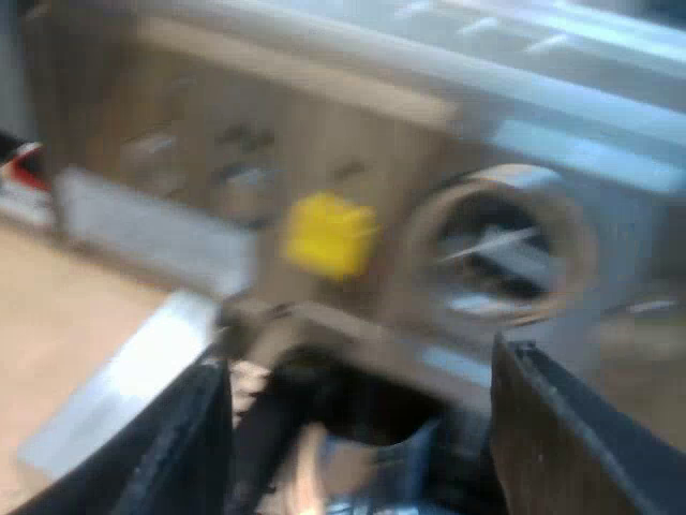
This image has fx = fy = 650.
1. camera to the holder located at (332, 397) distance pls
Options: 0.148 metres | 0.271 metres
0.271 metres
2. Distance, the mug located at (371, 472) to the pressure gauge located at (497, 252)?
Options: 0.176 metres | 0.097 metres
0.176 metres
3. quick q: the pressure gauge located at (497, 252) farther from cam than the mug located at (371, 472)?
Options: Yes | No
No
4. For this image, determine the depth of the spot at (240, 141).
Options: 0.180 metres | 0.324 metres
0.180 metres
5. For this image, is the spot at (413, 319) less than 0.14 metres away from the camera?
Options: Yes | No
No
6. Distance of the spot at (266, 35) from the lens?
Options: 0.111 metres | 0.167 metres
0.167 metres
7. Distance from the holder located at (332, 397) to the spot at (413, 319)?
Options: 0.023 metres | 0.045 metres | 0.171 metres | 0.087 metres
0.087 metres
